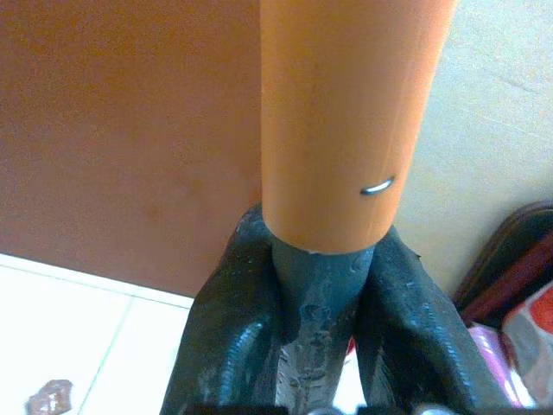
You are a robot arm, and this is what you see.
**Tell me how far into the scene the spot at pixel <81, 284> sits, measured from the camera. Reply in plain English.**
Estimated at 87.6 centimetres.

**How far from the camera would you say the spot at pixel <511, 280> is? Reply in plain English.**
About 79.6 centimetres from the camera.

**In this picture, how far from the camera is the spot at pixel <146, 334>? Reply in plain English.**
Maybe 83.8 centimetres.

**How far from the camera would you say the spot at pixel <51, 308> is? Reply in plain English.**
It's about 81.5 centimetres away.

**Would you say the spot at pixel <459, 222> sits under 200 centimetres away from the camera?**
yes

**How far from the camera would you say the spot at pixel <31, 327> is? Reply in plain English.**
The spot at pixel <31, 327> sits about 77.4 centimetres away.

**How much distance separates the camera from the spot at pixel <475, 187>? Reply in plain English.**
That's 79.2 centimetres.

